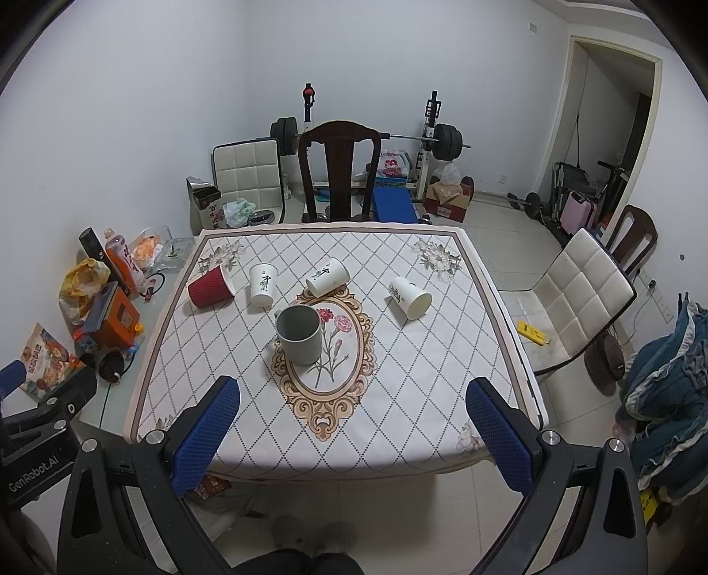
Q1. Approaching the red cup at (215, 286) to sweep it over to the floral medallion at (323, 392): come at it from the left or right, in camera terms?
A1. left

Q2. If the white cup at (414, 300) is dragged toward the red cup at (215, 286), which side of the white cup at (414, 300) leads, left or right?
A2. left

